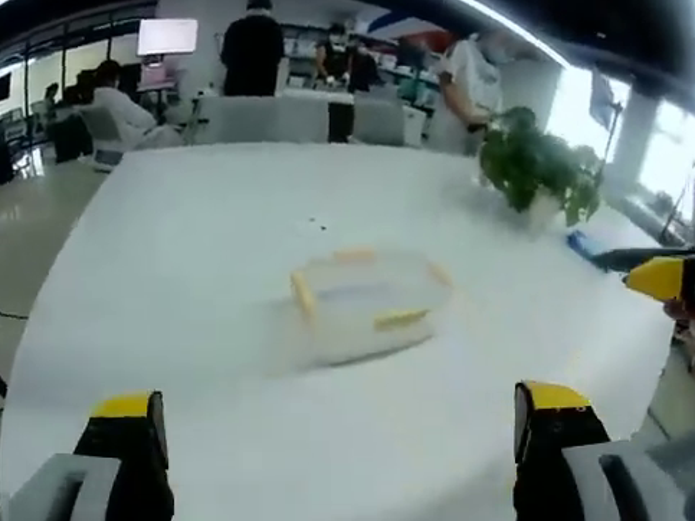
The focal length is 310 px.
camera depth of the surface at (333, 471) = 22 centimetres.
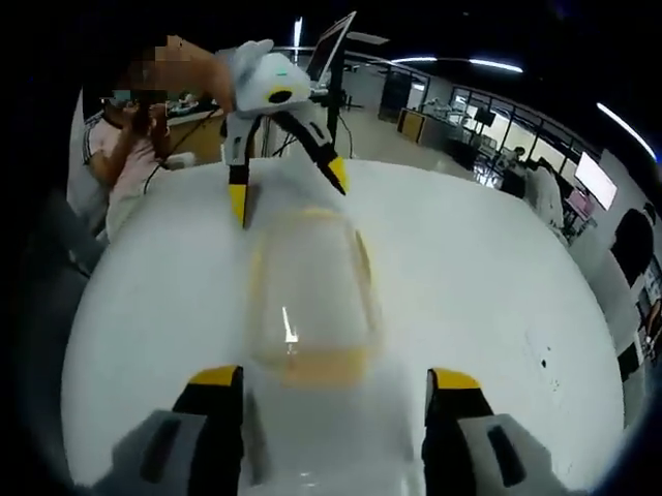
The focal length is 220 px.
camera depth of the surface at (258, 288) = 20 centimetres.
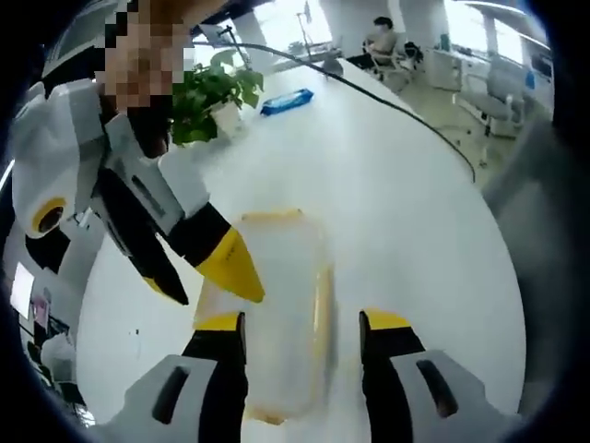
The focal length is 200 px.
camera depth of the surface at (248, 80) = 48 centimetres.
